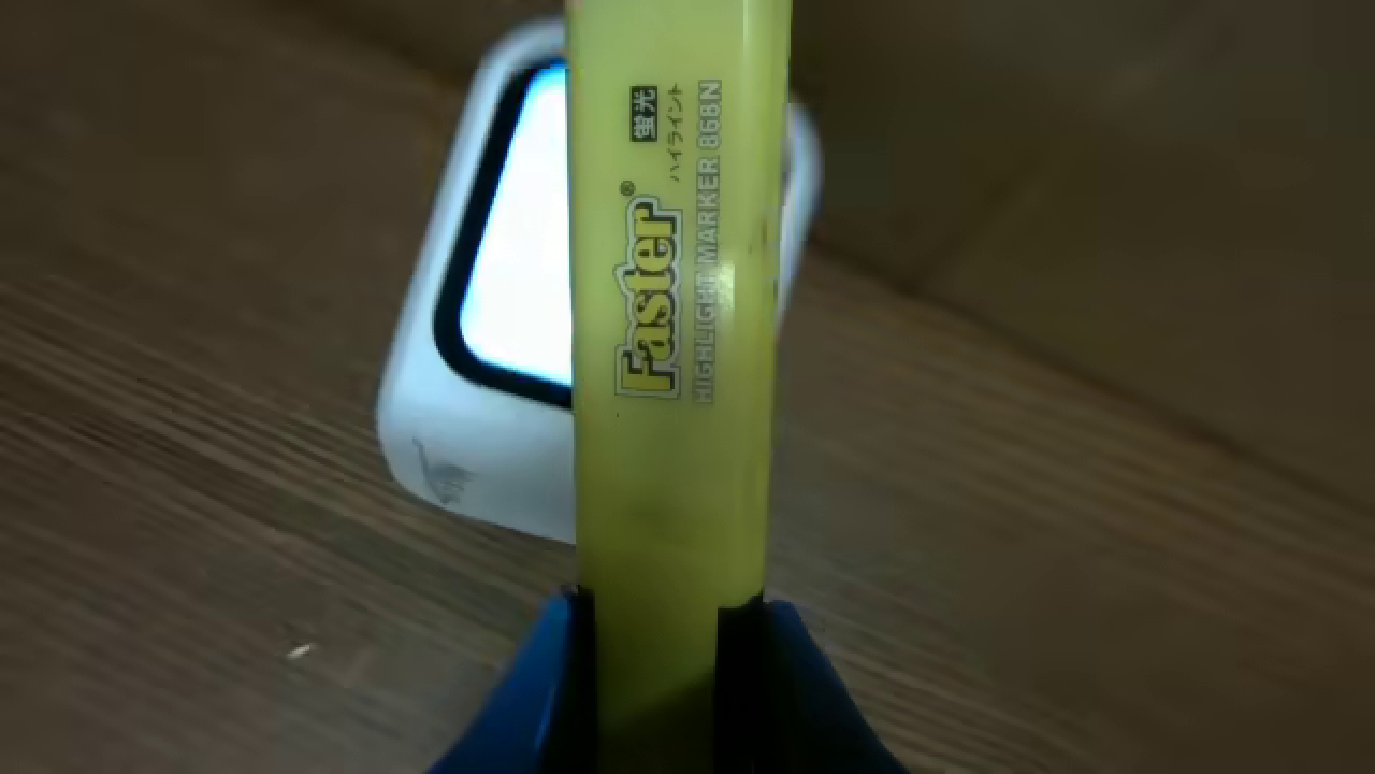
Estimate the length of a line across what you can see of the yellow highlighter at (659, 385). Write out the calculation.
Physical size ≈ 2.3 cm
Endpoints: (574, 385), (772, 385)
Size in pixels = 772 - 574 = 198 px
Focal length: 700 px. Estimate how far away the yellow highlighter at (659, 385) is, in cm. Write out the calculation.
Depth = focal length · physical size / size in pixels = 700 · 2.3 / 198 = 8.1 cm
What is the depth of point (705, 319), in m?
0.078
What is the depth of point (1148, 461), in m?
0.254
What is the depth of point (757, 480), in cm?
8.4
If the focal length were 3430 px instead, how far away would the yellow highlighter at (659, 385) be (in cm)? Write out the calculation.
Depth = focal length · physical size / size in pixels = 3430 · 2.3 / 198 = 39.8 cm
